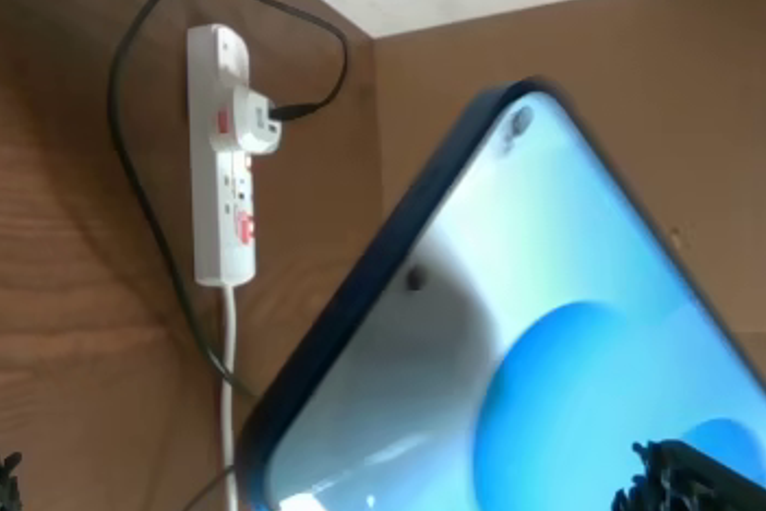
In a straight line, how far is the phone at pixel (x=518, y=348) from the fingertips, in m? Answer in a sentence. The Euclidean distance from the gripper fingertips to the phone at pixel (x=518, y=348) is 0.037 m.
